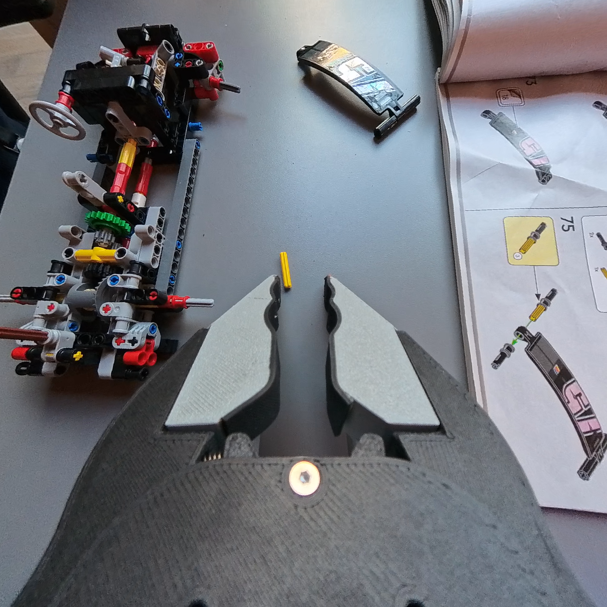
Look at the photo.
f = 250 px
Pixel <168, 118> — depth? Answer in inches.
~6.4 in

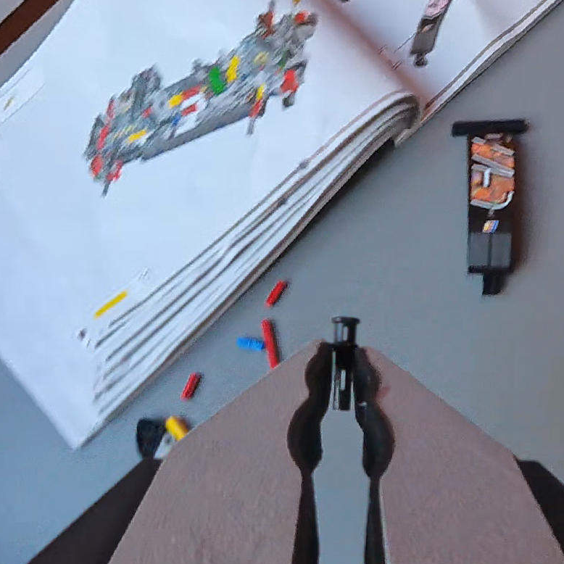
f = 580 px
Pixel <316, 104> — depth? Answer in inches.
~13.3 in

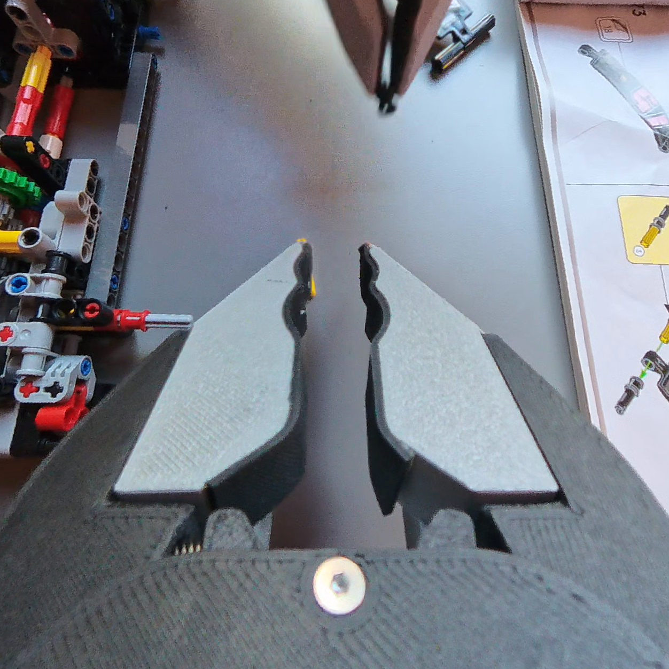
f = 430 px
Pixel <117, 495> — depth? Answer in inches.
~2.6 in

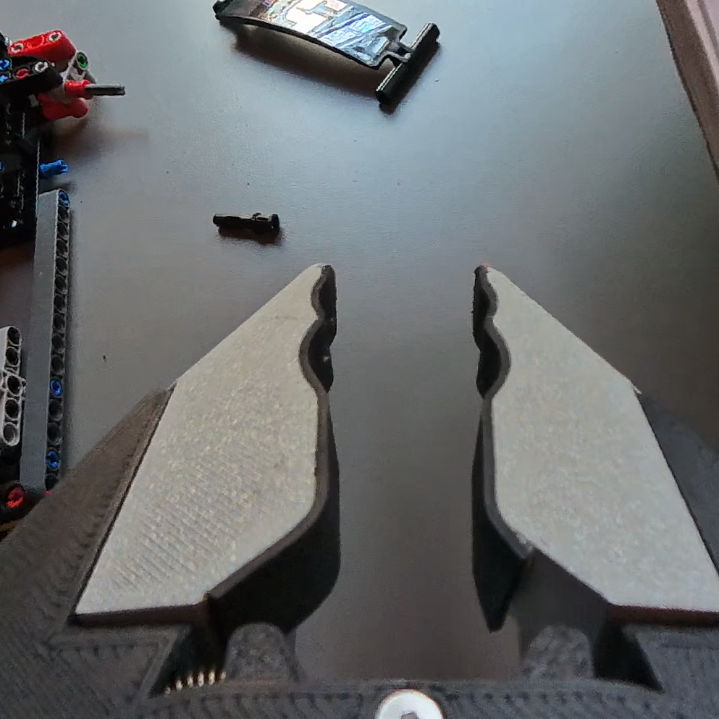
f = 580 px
Pixel <122, 303> — depth? Answer in inches.
~8.4 in

